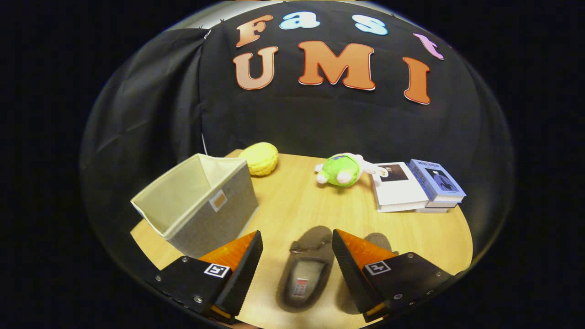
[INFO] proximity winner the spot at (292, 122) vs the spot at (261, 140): spot at (292, 122)
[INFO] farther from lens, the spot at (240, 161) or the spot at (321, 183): spot at (321, 183)
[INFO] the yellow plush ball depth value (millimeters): 530
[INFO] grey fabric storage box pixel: (201, 200)
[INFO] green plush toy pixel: (342, 170)
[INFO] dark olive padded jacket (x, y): dark olive padded jacket not found
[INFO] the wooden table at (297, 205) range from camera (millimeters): 426
